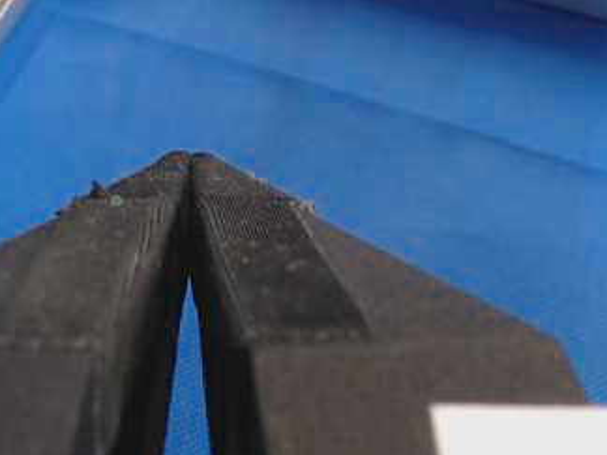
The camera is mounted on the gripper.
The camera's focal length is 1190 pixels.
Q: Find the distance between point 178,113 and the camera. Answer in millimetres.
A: 283mm
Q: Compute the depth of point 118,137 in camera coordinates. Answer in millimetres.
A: 277mm
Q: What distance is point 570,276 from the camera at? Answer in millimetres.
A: 267mm
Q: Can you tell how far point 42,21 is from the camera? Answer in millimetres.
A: 297mm
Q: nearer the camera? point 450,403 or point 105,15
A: Point 450,403
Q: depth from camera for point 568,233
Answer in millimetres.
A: 274mm
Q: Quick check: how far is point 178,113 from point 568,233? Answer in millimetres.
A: 93mm
